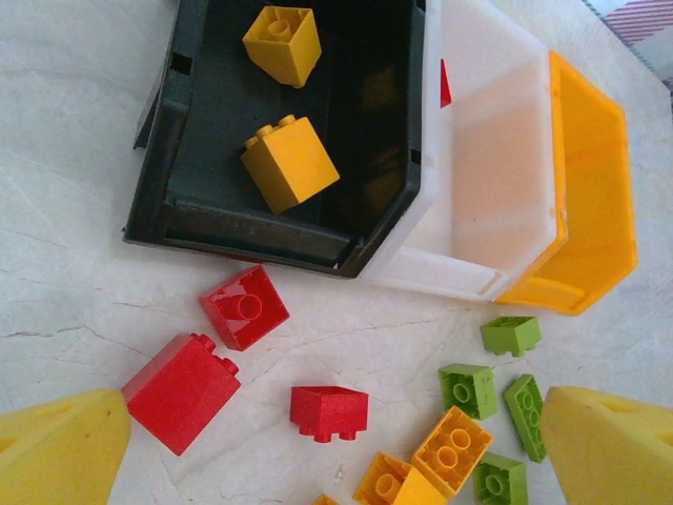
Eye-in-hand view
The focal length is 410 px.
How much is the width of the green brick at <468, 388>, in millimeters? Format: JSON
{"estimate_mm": 37}

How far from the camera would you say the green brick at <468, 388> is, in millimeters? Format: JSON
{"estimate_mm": 281}

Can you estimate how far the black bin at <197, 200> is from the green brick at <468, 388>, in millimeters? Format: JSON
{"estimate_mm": 218}

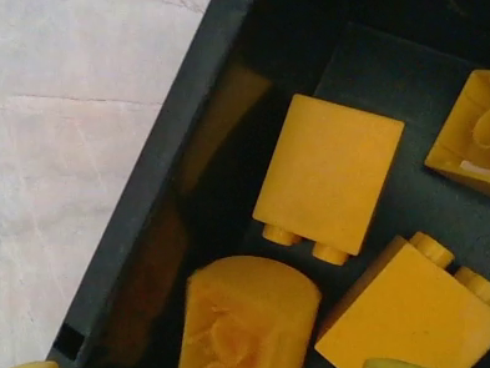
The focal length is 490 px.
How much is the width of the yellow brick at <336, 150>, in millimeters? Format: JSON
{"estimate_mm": 31}

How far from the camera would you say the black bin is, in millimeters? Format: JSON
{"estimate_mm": 149}

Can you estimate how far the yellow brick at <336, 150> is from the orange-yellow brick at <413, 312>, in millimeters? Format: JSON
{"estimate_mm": 47}

